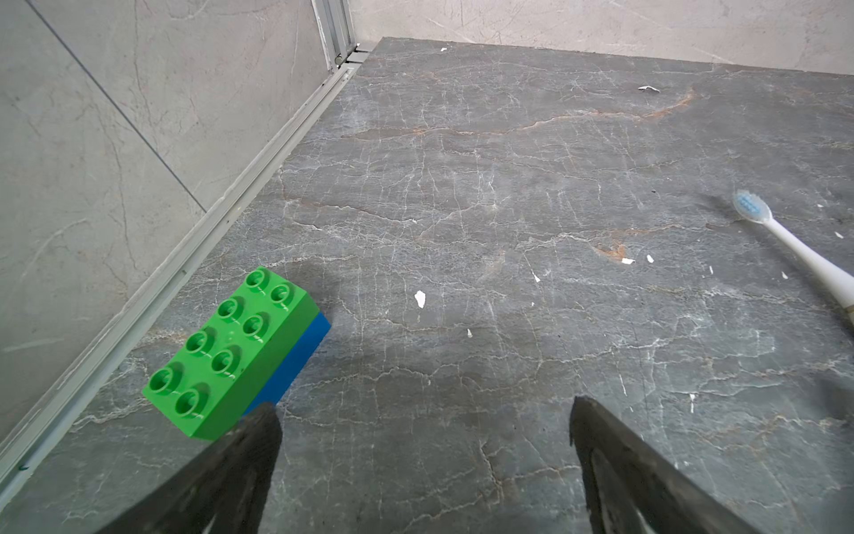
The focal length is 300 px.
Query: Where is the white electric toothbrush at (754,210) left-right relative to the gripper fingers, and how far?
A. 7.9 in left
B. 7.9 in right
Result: B.
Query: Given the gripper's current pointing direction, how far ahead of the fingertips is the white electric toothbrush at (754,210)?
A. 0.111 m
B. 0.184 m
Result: A.
